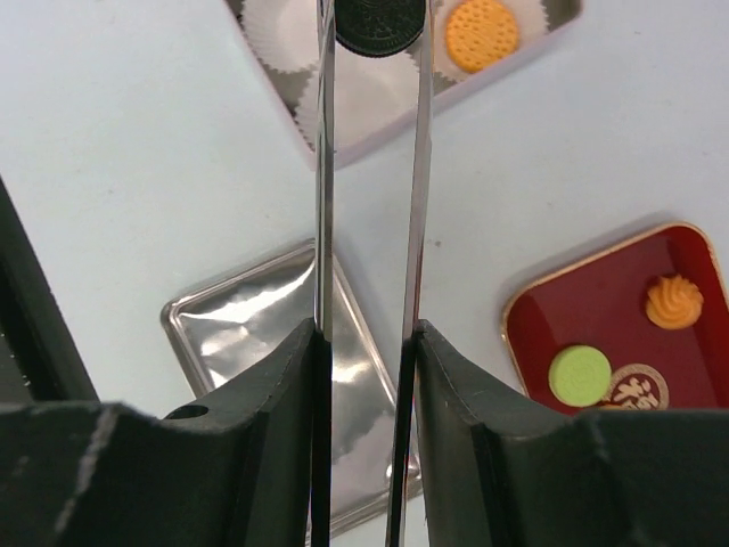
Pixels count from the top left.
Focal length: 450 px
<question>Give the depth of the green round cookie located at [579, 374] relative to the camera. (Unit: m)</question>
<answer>0.316 m</answer>
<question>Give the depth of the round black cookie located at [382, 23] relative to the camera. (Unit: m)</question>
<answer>0.186 m</answer>
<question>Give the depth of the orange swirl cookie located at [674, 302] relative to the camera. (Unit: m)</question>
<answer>0.318 m</answer>
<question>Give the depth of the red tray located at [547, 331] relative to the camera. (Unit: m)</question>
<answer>0.320 m</answer>
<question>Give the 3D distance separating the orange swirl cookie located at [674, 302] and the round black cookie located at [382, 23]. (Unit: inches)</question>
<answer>11.1 in</answer>
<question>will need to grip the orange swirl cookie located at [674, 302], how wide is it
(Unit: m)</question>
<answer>0.039 m</answer>
